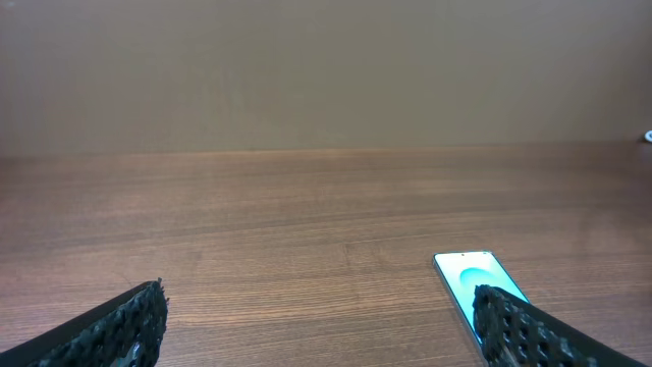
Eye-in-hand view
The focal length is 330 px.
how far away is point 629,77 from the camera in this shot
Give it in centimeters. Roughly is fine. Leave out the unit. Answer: 65
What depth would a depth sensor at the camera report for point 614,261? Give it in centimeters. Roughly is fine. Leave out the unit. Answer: 37
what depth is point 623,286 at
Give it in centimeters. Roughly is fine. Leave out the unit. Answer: 34
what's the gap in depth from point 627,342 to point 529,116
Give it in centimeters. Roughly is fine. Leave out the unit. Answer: 37
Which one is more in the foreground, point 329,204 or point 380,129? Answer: point 329,204
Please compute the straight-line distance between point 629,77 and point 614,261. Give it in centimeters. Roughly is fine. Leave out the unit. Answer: 48
